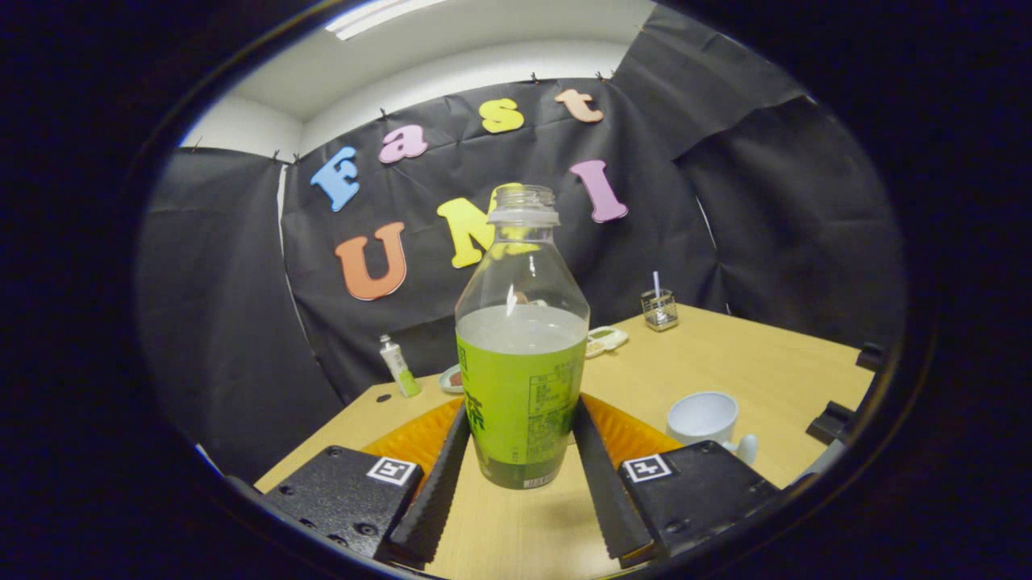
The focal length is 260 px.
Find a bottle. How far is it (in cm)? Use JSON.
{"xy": [521, 308], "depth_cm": 9.6}
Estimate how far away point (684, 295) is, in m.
0.889
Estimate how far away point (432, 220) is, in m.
0.886
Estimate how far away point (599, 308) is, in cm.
89.8
